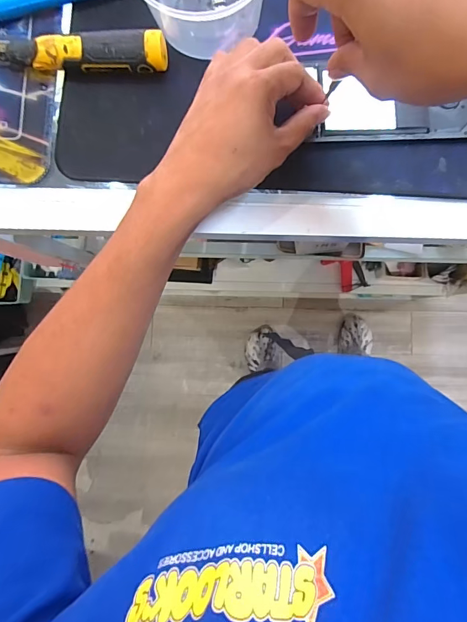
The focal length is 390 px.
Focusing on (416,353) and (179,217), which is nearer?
(179,217)

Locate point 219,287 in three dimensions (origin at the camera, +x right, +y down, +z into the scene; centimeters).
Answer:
(-3.9, -7.2, 114.0)

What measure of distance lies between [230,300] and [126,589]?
121.2 cm

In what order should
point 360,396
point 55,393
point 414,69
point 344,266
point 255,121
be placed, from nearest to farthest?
point 414,69, point 255,121, point 55,393, point 360,396, point 344,266

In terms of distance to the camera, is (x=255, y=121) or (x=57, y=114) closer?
(x=255, y=121)

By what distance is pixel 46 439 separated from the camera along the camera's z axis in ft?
1.02

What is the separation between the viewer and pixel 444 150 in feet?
1.05

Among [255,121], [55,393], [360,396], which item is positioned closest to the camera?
[255,121]

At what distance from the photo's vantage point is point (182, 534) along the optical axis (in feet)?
0.70

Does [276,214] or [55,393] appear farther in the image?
[276,214]

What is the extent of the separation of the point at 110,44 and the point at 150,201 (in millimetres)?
149

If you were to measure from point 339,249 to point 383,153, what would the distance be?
16.32 inches

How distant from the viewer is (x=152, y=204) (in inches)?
11.32

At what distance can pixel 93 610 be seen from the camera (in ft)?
0.65

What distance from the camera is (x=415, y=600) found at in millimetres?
157

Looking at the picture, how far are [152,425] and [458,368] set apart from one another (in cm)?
108.8

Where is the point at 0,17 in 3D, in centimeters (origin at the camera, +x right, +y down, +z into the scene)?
(-20.7, -26.2, 34.1)

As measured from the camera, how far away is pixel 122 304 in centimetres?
30.1

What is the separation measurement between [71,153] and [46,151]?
2.1 cm

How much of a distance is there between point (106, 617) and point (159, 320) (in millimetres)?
1234

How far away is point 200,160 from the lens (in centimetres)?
27.5

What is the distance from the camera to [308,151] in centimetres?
32.7

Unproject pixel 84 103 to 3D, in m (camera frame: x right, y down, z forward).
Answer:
(-0.132, -0.186, 0.343)
